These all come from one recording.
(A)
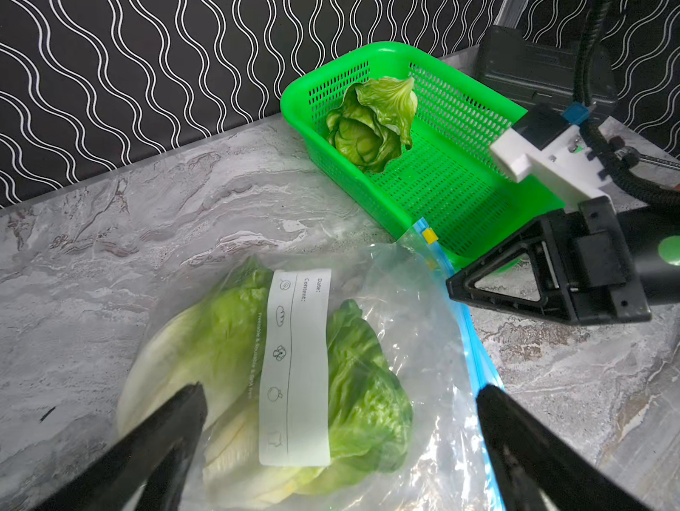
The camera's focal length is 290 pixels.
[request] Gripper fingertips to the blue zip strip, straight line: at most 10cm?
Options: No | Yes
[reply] No
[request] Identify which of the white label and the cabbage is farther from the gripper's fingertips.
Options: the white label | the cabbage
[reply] the cabbage
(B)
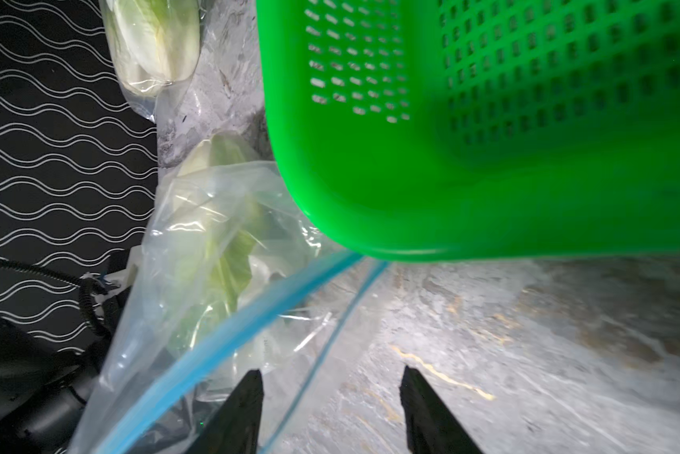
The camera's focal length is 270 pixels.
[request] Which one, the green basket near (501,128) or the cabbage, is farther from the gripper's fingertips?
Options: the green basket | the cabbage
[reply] the cabbage
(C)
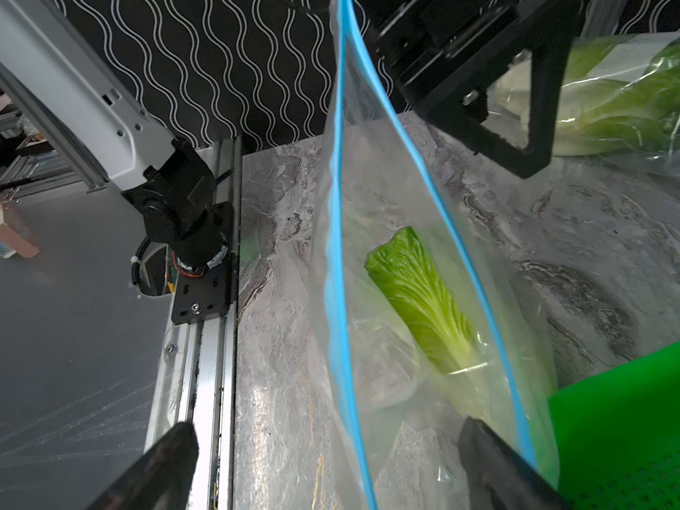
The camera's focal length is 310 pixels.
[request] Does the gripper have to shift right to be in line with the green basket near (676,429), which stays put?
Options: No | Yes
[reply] Yes
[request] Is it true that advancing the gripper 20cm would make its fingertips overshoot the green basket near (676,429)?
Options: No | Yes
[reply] Yes
